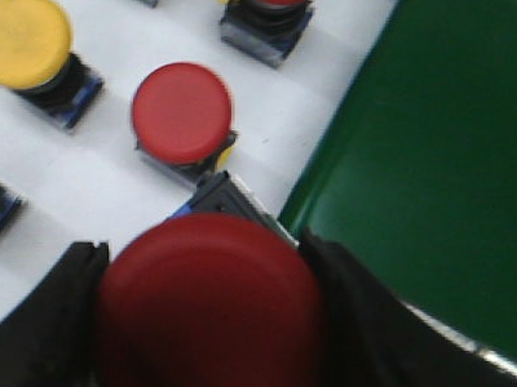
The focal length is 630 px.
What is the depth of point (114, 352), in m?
0.101
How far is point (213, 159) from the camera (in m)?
0.263
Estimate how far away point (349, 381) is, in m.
0.092
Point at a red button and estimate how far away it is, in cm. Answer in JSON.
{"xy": [210, 328], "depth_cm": 10.0}
